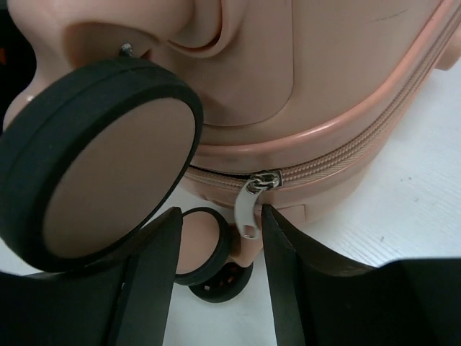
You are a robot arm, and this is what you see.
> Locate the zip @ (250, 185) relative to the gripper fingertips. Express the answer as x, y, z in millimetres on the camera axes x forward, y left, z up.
[-15, -14, 12]
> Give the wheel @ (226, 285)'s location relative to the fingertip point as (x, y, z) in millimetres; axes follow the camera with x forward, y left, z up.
[56, -1, -64]
